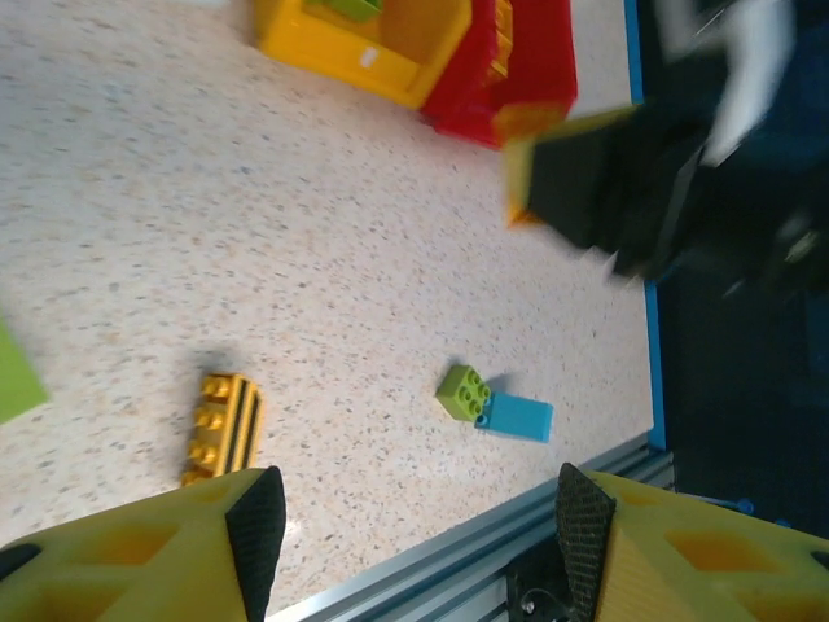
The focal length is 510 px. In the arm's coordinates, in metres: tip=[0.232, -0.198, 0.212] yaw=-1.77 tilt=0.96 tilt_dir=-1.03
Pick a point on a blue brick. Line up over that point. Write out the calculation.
Blue brick: at (511, 415)
Spot straight below the gripper: (109, 416)
Gap right in the picture ≈ 0.284 m
Gap up in the picture ≈ -0.015 m
Picture right, in the arm's axes = (cos(yaw), sin(yaw)) = (cos(-1.77), sin(-1.77)) = (-0.198, -0.980)
Picture up, in the arm's axes = (-sin(yaw), cos(yaw)) = (0.980, -0.198)
Move = gap right × picture right + gap up × picture up = 0.284 × (-0.198, -0.980) + (-0.015) × (0.980, -0.198) = (-0.071, -0.275) m
Target = tip + move = (0.232, -0.198) + (-0.071, -0.275) = (0.161, -0.473) m
Distance to move = √((-0.071)² + (-0.275)²) = 0.284 m
Lined up before moving (within 0.02 m)? 0.284 ≥ 0.02, so no
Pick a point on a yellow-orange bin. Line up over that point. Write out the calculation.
Yellow-orange bin: at (393, 55)
Spot straight below the gripper: (109, 416)
Gap right in the picture ≈ 0.131 m
Gap up in the picture ≈ 0.217 m
Picture right, in the arm's axes = (cos(yaw), sin(yaw)) = (cos(-1.77), sin(-1.77)) = (-0.198, -0.980)
Picture up, in the arm's axes = (-sin(yaw), cos(yaw)) = (0.980, -0.198)
Move = gap right × picture right + gap up × picture up = 0.131 × (-0.198, -0.980) + 0.217 × (0.980, -0.198) = (0.187, -0.171) m
Target = tip + move = (0.232, -0.198) + (0.187, -0.171) = (0.419, -0.369) m
Distance to move = √(0.187² + (-0.171)²) = 0.253 m
Lined up before moving (within 0.02 m)? 0.253 ≥ 0.02, so no
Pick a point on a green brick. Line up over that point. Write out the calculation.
Green brick: at (461, 394)
Spot straight below the gripper: (109, 416)
Gap right in the picture ≈ 0.228 m
Gap up in the picture ≈ 0.003 m
Picture right, in the arm's axes = (cos(yaw), sin(yaw)) = (cos(-1.77), sin(-1.77)) = (-0.198, -0.980)
Picture up, in the arm's axes = (-sin(yaw), cos(yaw)) = (0.980, -0.198)
Move = gap right × picture right + gap up × picture up = 0.228 × (-0.198, -0.980) + 0.003 × (0.980, -0.198) = (-0.042, -0.224) m
Target = tip + move = (0.232, -0.198) + (-0.042, -0.224) = (0.190, -0.422) m
Distance to move = √((-0.042)² + (-0.224)²) = 0.228 m
Lined up before moving (within 0.02 m)? 0.228 ≥ 0.02, so no
